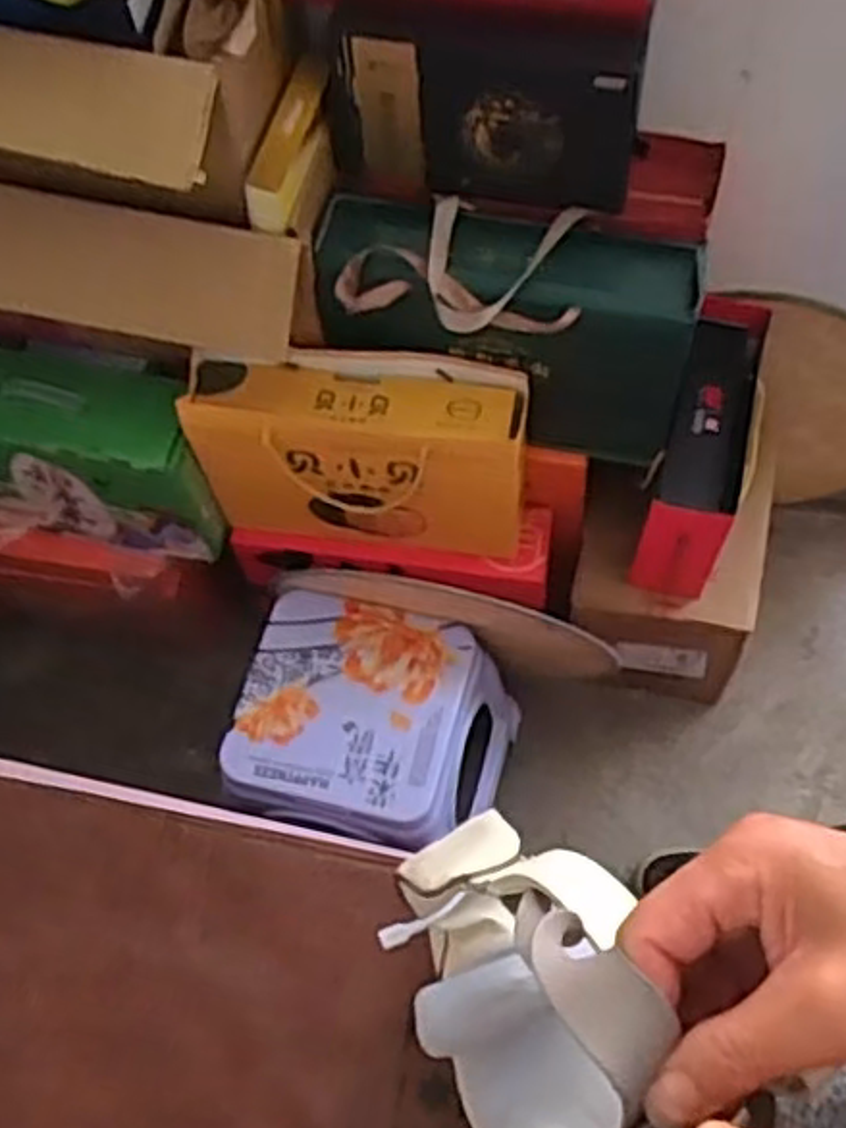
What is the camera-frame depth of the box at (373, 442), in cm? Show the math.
Opposite edges: (179, 425), (523, 464)
Real size across the view ≈ 38.2 cm
Size in the image = √((523 - 179)² + (464 - 425)²) = 346 px
Focal length ≈ 1110 px
Depth = focal length × real size / size in the image = 1110 × 38.2 / 346 = 122.5 cm
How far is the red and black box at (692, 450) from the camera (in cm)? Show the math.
Opposite edges: (751, 306), (661, 598)
Real size across the view ≈ 35.8 cm
Size in the image = √((751 - 661)² + (598 - 306)²) = 306 px
Depth = focal length × real size / size in the image = 1110 × 35.8 / 306 = 129.9 cm
